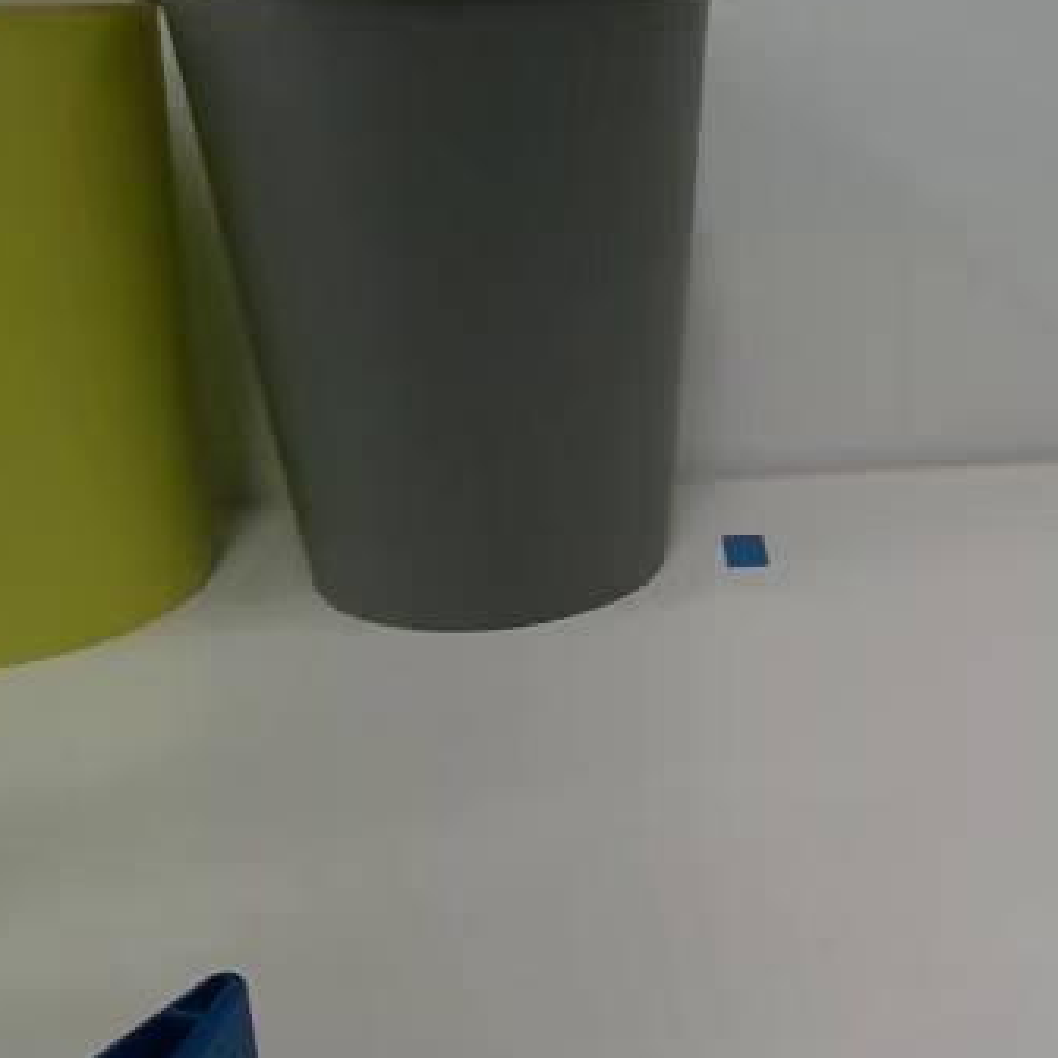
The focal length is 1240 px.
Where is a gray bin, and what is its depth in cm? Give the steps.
Location: (464, 275)
Endpoints: (244, 303), (684, 303)
Size in pixels = 684 - 244 = 440 px
Actual size: about 16.4 cm
Depth = focal length * actual size / size in pixels = 1240 * 16.4 / 440 = 46.2 cm
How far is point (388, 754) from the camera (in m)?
0.407
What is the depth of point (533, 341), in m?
0.441
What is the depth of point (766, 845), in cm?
35.7
